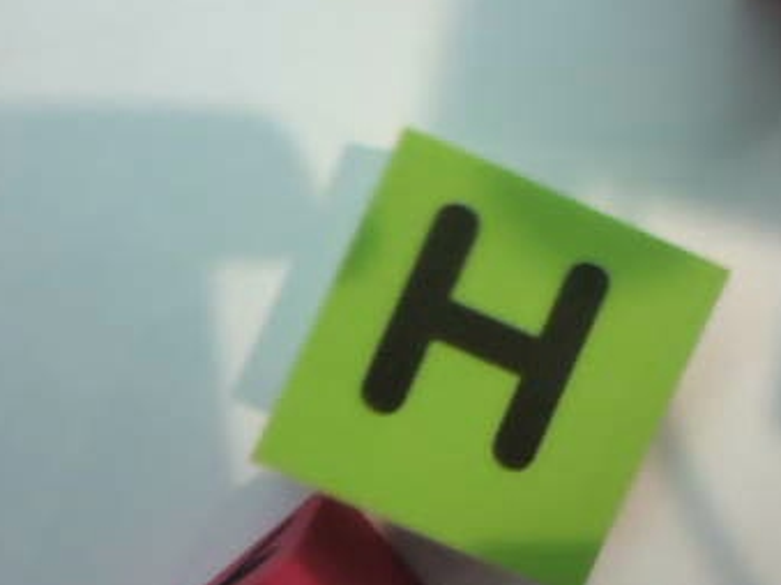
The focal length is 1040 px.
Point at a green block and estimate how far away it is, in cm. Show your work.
Pixel: (503, 339)
Edge pixels: (416, 528), (567, 199)
Span in the image = sqrt((567 - 416)^2 + (528 - 199)^2) = 362 px
True span ≈ 5.0 cm
Distance = focal length * true span / span in the image = 1040 * 5.0 / 362 = 14.4 cm
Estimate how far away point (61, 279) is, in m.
0.19
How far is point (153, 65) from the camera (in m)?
0.19
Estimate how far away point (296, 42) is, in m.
0.19
